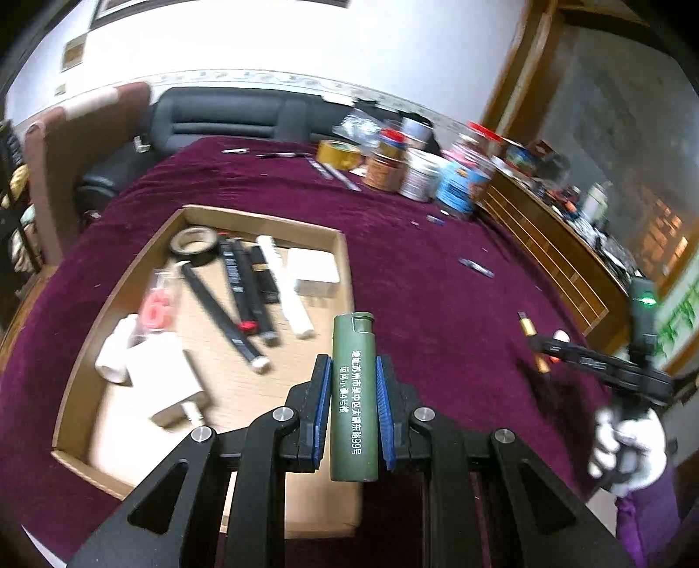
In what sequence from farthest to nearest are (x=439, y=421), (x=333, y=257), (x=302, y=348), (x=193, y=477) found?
(x=333, y=257) → (x=302, y=348) → (x=439, y=421) → (x=193, y=477)

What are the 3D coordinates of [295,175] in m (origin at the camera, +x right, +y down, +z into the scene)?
(-0.111, -0.242, 0.497)

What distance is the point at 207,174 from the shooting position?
0.406 m

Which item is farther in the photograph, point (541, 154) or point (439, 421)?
point (541, 154)

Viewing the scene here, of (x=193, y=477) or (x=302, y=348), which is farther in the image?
(x=302, y=348)

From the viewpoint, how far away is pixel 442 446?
0.211 ft

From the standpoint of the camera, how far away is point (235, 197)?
1.241 feet

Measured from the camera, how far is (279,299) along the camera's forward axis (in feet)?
0.828

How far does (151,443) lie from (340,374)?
155 mm

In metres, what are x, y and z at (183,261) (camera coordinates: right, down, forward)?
(-0.173, -0.034, 0.236)

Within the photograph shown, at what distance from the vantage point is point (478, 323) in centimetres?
32.8

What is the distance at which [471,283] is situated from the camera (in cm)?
39.3

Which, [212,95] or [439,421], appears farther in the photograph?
[212,95]

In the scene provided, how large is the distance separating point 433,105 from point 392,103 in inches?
11.71

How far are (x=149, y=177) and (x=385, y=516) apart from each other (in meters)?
0.579

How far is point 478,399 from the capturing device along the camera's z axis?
24.2 centimetres

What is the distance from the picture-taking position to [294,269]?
0.265m

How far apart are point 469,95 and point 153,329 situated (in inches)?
84.53

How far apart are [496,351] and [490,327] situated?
0.043 metres

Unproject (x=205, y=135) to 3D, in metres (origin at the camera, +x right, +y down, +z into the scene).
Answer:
(-0.796, -0.872, 1.120)

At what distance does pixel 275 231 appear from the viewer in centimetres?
30.3

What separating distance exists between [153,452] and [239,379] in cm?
9.4

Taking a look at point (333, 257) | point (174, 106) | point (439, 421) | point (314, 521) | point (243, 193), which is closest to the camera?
point (439, 421)
